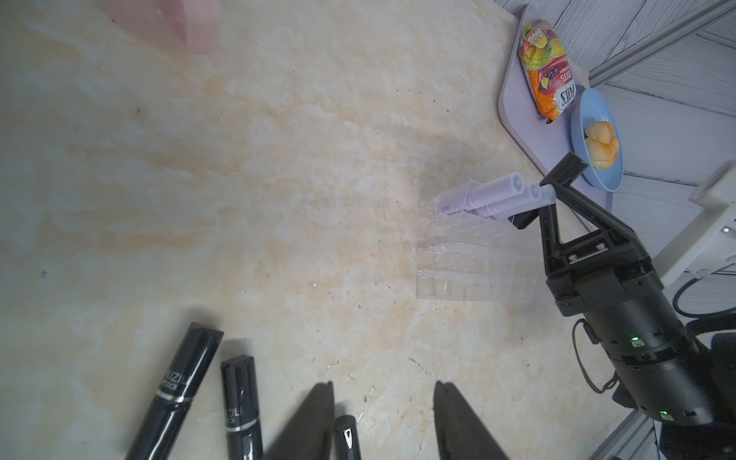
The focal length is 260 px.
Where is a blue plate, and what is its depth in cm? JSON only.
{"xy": [591, 109], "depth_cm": 51.9}
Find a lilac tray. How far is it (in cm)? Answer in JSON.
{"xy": [542, 139], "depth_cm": 43.2}
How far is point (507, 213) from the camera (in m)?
0.23
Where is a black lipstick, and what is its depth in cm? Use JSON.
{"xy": [177, 388], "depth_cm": 14.6}
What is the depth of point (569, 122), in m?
0.49
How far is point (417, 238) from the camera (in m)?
0.27
